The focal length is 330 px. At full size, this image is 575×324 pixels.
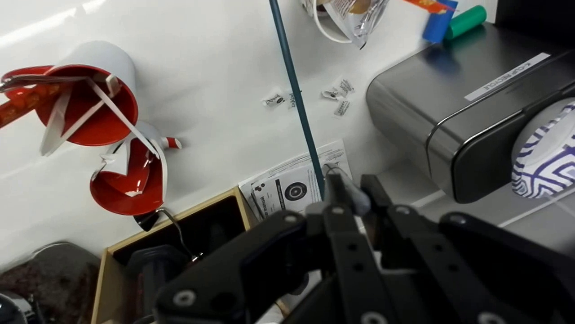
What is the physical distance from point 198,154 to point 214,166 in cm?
3.7

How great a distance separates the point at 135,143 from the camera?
42.0 cm

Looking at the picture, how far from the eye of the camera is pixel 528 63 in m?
0.42

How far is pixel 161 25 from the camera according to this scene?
1.334 ft

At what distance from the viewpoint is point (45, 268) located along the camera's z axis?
1.673ft

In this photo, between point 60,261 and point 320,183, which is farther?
point 60,261

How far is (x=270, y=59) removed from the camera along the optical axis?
47.0 cm

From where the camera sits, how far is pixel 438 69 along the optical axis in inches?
19.11

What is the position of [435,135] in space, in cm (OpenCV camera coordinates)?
(18.4, -3.5, 41.7)

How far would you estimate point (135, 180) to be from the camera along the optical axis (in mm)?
430

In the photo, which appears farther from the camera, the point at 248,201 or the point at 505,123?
the point at 248,201

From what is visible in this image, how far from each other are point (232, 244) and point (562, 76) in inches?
18.19

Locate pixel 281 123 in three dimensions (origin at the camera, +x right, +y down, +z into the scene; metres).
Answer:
(-0.013, -0.064, 0.536)

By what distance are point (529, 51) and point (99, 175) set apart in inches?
22.75

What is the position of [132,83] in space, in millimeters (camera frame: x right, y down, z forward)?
(-168, -85, 353)

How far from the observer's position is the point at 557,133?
0.36 m

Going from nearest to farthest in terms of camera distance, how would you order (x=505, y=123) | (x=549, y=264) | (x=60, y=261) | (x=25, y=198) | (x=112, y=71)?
(x=549, y=264) < (x=112, y=71) < (x=505, y=123) < (x=25, y=198) < (x=60, y=261)

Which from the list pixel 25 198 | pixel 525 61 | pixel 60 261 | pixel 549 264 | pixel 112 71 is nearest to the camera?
pixel 549 264

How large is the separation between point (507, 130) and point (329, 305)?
39.4 centimetres

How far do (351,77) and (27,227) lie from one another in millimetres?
555

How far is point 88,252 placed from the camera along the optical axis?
22.40 inches

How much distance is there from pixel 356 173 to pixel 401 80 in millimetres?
216

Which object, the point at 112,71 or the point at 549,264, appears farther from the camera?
the point at 112,71
